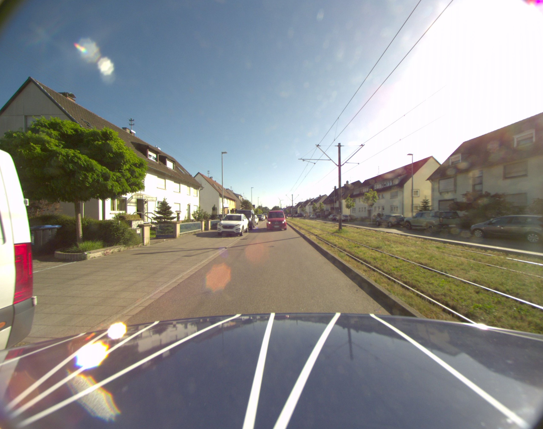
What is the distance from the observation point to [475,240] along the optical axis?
38.0ft

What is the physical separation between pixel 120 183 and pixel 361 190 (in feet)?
177

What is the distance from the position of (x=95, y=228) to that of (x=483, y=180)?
1308 inches

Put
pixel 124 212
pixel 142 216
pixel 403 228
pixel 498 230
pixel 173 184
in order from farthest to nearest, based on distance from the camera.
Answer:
1. pixel 173 184
2. pixel 403 228
3. pixel 142 216
4. pixel 124 212
5. pixel 498 230

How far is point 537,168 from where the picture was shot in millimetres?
16625

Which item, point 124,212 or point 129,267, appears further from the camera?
point 124,212

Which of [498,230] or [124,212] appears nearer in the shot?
[498,230]

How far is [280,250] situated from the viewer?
8.70m

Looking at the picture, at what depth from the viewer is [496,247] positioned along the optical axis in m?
8.78

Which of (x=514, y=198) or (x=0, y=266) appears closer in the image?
(x=0, y=266)

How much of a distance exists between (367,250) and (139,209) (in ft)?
66.1

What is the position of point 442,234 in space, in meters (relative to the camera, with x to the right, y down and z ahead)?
(13.13, 1.54, 14.71)

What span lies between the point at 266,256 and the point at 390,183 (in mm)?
40078

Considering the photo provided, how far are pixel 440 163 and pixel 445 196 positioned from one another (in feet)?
40.1

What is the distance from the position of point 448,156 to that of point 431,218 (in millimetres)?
16759

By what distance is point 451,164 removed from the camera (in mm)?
25799

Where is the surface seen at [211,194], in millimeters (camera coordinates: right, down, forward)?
(-13270, -4429, 42821)

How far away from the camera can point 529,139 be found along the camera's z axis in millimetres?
20172

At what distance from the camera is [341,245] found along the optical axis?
9.60m

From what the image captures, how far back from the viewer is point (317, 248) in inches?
327

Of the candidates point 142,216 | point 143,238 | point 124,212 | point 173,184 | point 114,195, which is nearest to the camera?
point 114,195

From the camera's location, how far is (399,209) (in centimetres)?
3551

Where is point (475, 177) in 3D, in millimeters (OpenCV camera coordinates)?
(23326, -4221, 21950)
